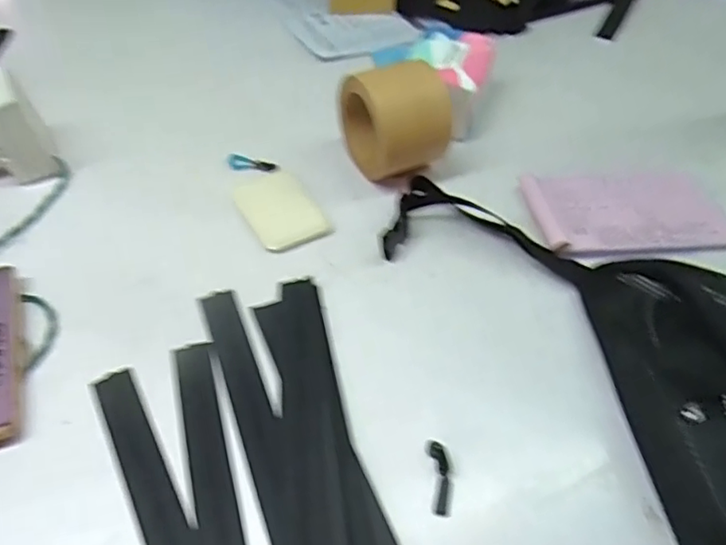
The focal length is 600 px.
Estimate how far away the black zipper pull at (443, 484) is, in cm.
41.3
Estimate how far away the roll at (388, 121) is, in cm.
60.5
